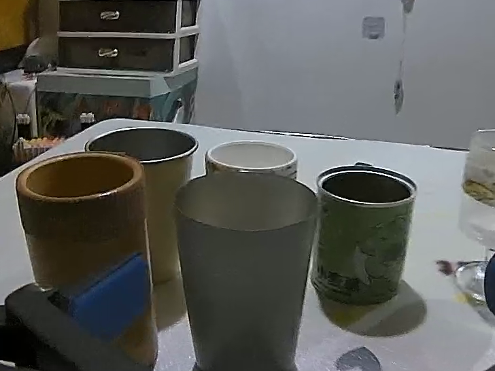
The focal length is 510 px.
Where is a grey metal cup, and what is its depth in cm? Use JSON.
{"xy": [244, 274], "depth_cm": 23.3}
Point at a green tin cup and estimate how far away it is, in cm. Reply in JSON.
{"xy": [362, 233], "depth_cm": 33.9}
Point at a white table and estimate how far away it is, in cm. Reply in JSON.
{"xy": [479, 351], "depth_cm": 30.3}
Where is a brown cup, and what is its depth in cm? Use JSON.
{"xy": [80, 220], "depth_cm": 22.1}
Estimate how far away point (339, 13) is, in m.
1.270
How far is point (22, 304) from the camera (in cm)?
8.2
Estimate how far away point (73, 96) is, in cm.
108.1
